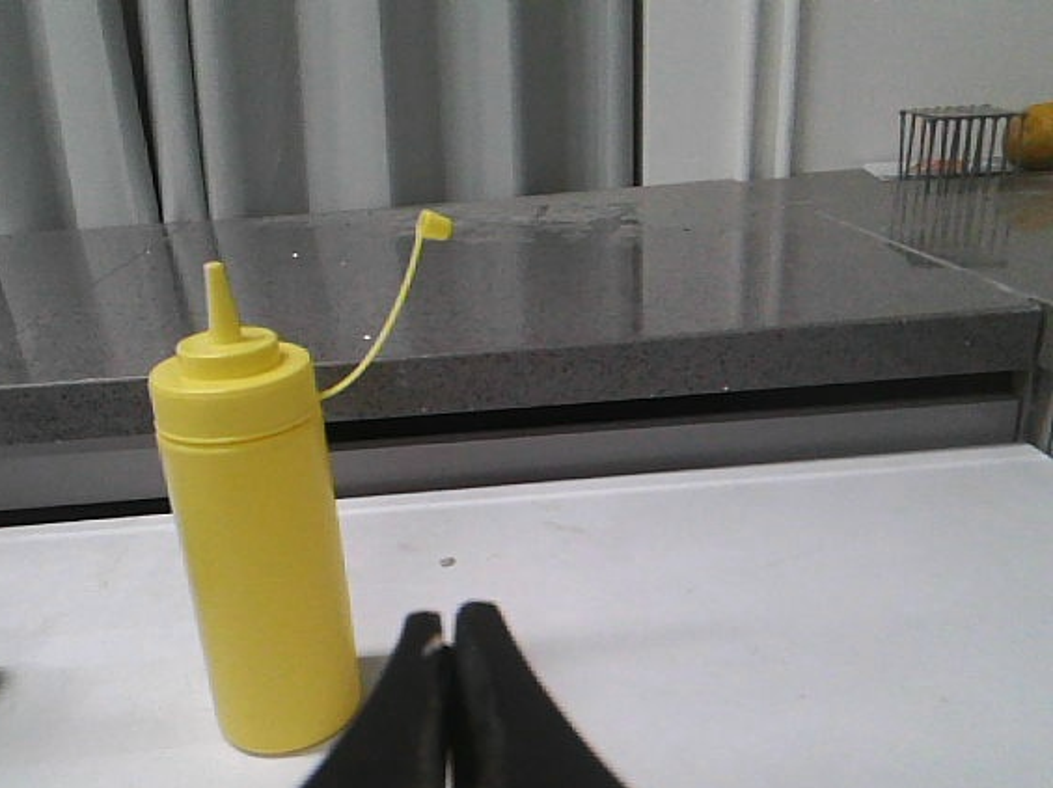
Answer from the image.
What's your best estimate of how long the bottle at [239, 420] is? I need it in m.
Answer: 0.202 meters.
